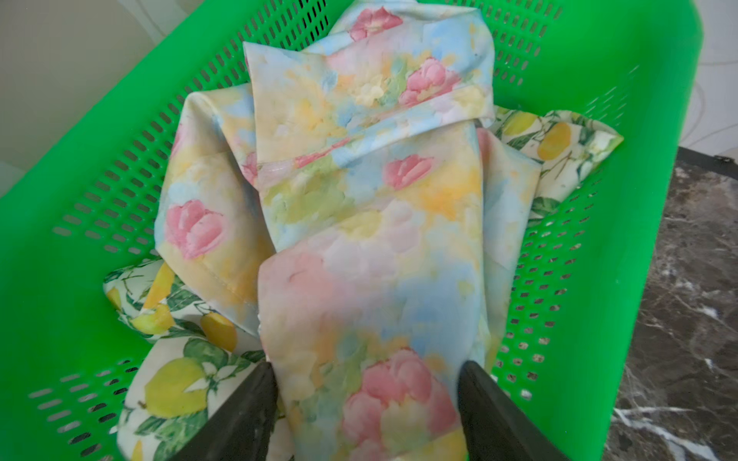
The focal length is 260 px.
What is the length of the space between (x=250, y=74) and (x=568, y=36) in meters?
0.224

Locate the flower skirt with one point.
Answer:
(360,208)

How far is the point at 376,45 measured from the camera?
7.43 inches

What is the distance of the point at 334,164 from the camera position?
151 mm

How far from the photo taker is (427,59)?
0.578 feet

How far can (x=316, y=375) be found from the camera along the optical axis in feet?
0.277

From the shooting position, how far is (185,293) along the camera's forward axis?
0.440ft

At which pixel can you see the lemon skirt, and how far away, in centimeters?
[175,383], 11.0 centimeters

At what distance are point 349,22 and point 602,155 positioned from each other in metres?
0.199

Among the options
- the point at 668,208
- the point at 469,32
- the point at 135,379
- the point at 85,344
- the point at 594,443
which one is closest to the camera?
the point at 594,443

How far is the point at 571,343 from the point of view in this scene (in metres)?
0.098

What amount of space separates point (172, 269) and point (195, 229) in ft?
0.072

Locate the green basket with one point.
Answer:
(79, 168)

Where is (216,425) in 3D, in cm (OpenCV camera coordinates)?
(-3.8, 4.7, 6.6)

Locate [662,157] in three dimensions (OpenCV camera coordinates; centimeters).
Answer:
(12.7, -3.0, 11.1)

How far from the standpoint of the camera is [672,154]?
4.36 inches

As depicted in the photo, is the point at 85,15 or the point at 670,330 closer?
the point at 85,15

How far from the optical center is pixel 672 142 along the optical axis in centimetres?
11.3

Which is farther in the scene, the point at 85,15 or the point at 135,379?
the point at 85,15
